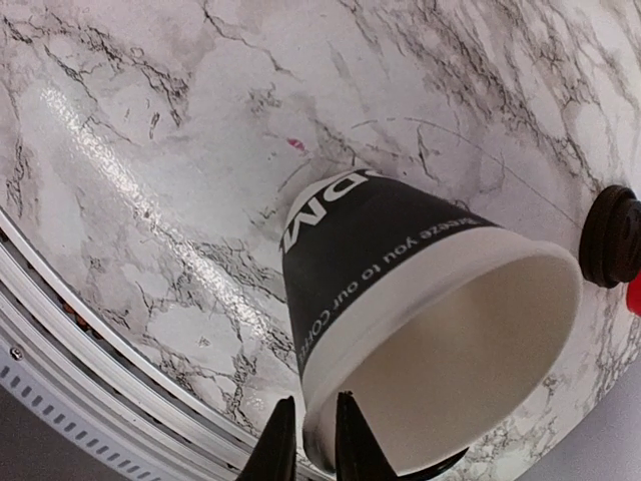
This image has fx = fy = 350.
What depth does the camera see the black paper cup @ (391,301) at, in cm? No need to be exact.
7

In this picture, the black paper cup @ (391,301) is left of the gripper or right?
right

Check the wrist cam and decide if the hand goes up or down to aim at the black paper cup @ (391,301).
up

